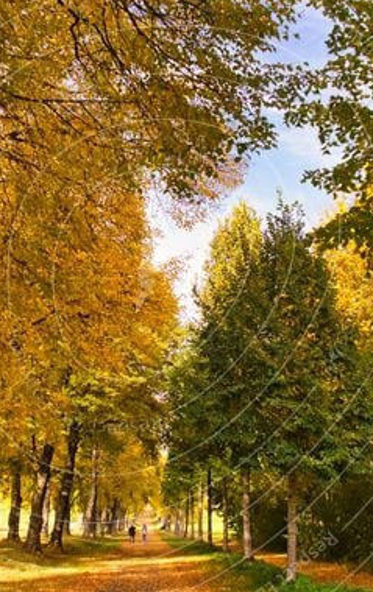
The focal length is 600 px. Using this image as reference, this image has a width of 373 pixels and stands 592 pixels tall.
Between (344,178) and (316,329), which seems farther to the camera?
(316,329)

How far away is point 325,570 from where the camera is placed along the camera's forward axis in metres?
22.2

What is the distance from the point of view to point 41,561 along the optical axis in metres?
25.7

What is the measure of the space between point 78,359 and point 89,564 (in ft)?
51.2

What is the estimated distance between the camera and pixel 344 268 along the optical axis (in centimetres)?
2196

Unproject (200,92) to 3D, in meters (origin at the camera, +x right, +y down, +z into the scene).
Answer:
(0.17, -2.82, 8.41)

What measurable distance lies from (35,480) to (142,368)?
49.5ft

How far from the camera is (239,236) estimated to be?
15.8m

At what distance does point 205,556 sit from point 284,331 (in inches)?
809

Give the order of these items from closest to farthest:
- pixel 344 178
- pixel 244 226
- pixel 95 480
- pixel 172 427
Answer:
pixel 344 178 → pixel 244 226 → pixel 172 427 → pixel 95 480

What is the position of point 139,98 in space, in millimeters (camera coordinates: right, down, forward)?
(-687, -2805, 8589)

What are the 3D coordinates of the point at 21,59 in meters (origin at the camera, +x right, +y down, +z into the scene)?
(-2.18, -3.08, 7.79)

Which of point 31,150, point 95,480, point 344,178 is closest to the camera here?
point 344,178

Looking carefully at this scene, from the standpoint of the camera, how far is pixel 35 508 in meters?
27.6

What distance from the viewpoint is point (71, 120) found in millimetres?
9839

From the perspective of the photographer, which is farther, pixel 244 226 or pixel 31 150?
pixel 244 226

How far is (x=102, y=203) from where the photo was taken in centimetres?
1166

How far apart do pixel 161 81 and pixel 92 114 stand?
156cm

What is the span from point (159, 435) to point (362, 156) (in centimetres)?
1919

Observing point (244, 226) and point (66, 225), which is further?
point (244, 226)

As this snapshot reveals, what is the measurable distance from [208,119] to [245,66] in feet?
2.81

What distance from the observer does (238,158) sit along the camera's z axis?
841 centimetres

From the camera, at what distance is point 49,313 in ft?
44.3
